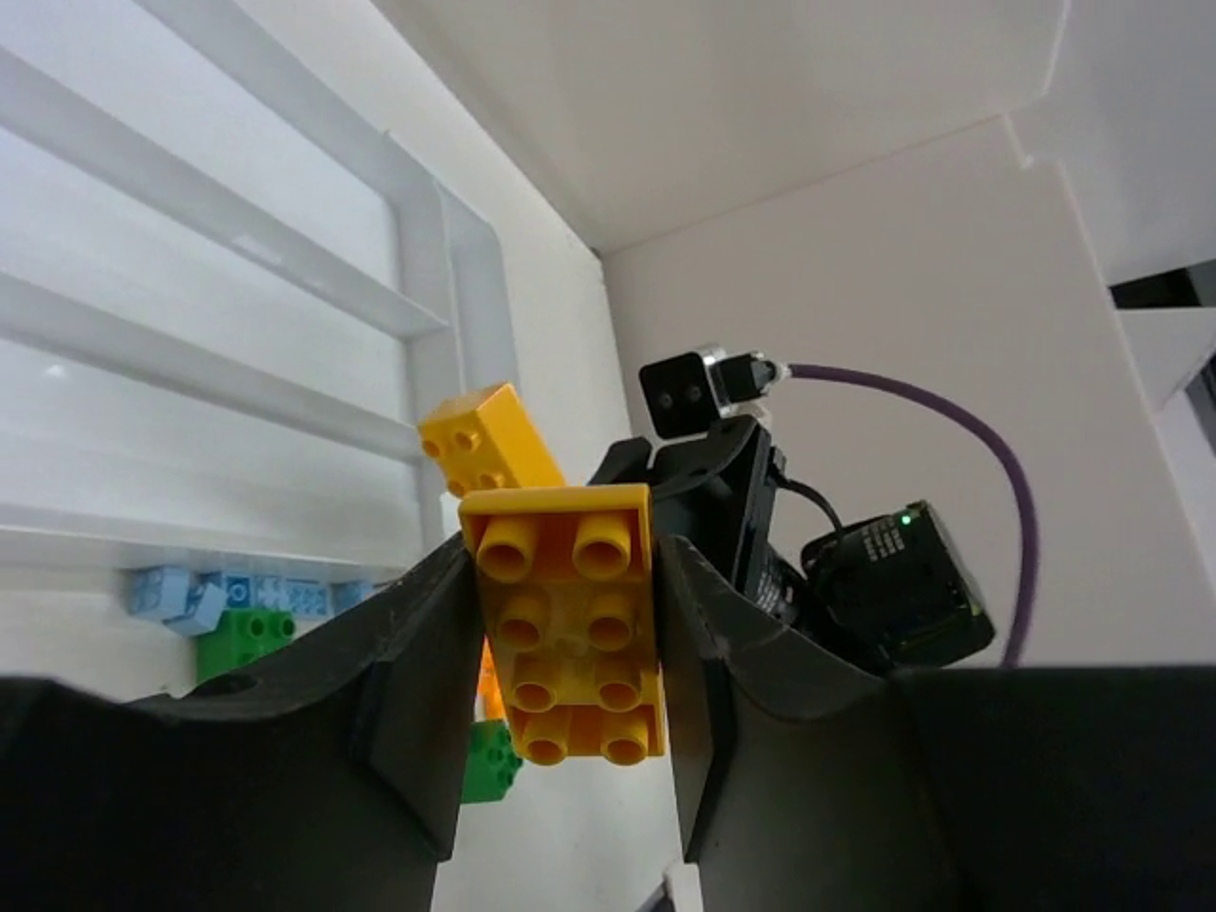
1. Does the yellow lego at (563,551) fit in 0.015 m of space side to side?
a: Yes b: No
b: No
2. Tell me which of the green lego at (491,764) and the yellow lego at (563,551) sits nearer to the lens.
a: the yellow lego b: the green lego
a: the yellow lego
